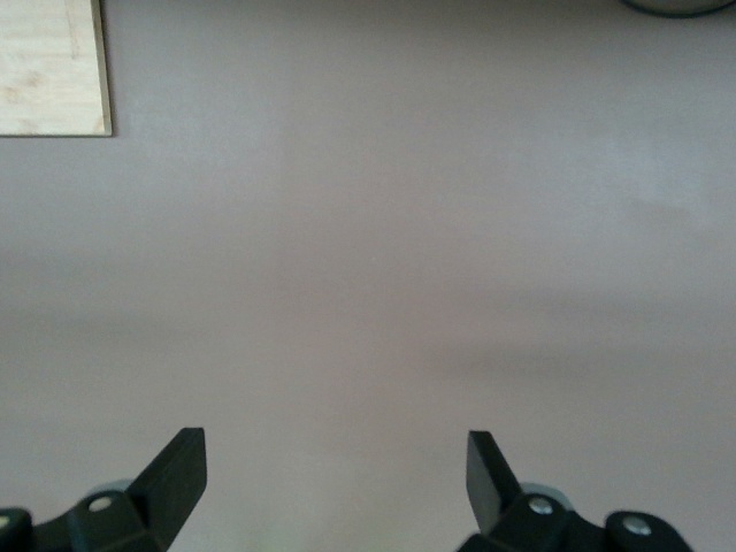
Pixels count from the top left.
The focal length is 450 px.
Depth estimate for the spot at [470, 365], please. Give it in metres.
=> ~0.628 m.
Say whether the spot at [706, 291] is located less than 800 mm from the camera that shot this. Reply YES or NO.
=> YES.
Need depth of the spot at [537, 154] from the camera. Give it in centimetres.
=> ~57.1 cm.
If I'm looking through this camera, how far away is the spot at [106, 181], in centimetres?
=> ~58.1 cm.
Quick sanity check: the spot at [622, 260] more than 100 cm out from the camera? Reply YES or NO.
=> NO.
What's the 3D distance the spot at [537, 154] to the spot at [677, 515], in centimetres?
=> ~58.8 cm.
